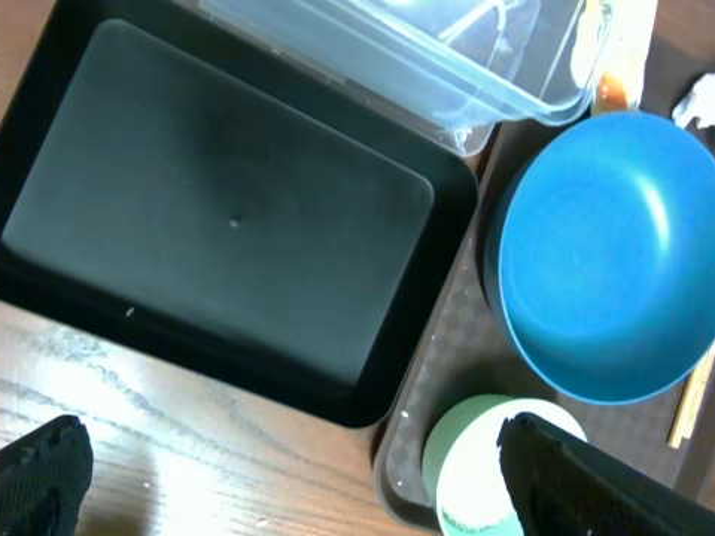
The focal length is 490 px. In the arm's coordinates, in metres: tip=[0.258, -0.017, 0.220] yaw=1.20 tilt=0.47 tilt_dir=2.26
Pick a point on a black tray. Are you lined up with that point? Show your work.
Black tray: pixel (215, 216)
Where the gripper would land: (205, 302)
Gap right in the picture ≈ 0.005 m
Gap up in the picture ≈ 0.056 m
Picture right, in the arm's axes = (cos(yaw), sin(yaw)) = (cos(1.20), sin(1.20)) = (0.362, 0.932)
Picture up, in the arm's axes = (-sin(yaw), cos(yaw)) = (-0.932, 0.362)
Move = gap right × picture right + gap up × picture up = 0.005 × (0.362, 0.932) + 0.056 × (-0.932, 0.362) = (-0.050, 0.025) m
Target = tip + move = (0.258, -0.017) + (-0.050, 0.025) = (0.208, 0.008) m
Distance to move = √((-0.050)² + 0.025²) = 0.056 m
Lined up (within 0.02 m)? 0.056 ≥ 0.02, so no
